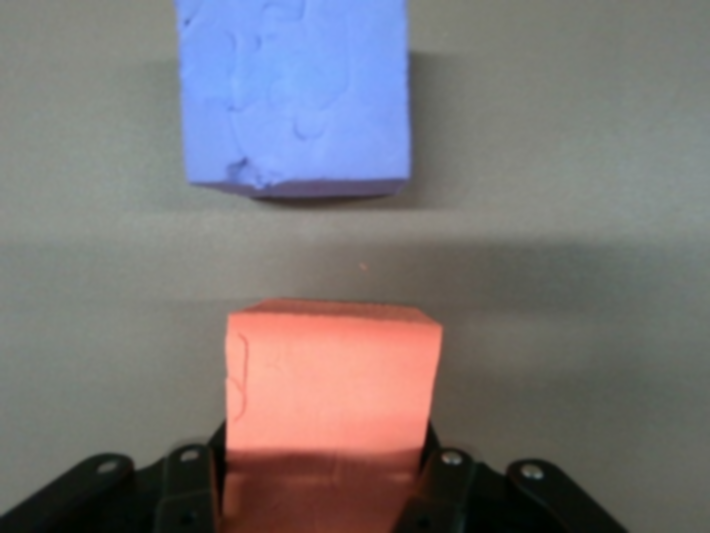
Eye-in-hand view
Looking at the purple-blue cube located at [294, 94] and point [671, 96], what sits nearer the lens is the purple-blue cube located at [294, 94].
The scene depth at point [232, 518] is 12.2 centimeters.
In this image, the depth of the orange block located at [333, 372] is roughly 11.7 centimeters.
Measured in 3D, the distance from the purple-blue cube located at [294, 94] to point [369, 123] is 2.1 centimeters.
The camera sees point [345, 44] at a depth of 11.1 centimeters.
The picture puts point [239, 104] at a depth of 11.4 centimeters.
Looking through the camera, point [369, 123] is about 11.4 centimeters away.
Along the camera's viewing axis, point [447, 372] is 18.0 centimeters out.
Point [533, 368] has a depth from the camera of 17.9 centimeters.
